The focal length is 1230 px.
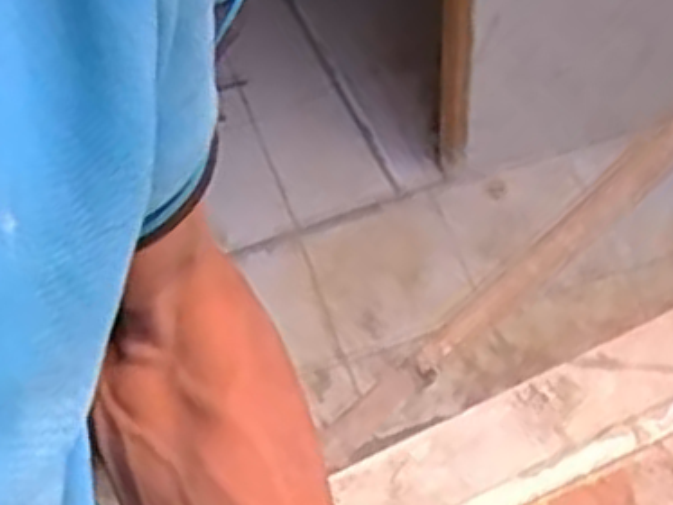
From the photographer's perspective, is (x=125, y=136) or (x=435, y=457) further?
(x=435, y=457)

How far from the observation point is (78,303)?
0.273 m

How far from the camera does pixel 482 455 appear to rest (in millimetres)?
1477

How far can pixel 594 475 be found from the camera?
57.15 inches

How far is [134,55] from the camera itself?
0.250 m

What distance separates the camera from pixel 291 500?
0.404 meters

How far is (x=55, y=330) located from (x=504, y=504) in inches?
48.34

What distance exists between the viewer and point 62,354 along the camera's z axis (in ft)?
0.905

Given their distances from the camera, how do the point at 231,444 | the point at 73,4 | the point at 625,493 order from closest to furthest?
the point at 73,4
the point at 231,444
the point at 625,493

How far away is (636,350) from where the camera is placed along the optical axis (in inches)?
59.67

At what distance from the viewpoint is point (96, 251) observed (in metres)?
0.270

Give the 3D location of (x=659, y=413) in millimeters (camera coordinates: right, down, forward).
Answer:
(389, 195, 1485)

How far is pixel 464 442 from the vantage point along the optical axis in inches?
58.16

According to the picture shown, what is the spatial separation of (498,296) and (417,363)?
13.2cm

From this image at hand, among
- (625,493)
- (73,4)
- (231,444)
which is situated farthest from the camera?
(625,493)

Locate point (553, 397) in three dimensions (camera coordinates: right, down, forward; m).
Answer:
(0.264, 0.177, 1.498)

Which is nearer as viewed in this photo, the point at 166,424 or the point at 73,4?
the point at 73,4

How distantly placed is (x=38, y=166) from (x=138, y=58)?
30 millimetres

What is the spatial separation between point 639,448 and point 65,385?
1.277 meters

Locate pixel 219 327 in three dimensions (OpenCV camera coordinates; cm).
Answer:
(-4.0, 2.6, 41.8)

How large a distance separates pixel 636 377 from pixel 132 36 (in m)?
1.333

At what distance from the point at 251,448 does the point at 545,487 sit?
1098 mm
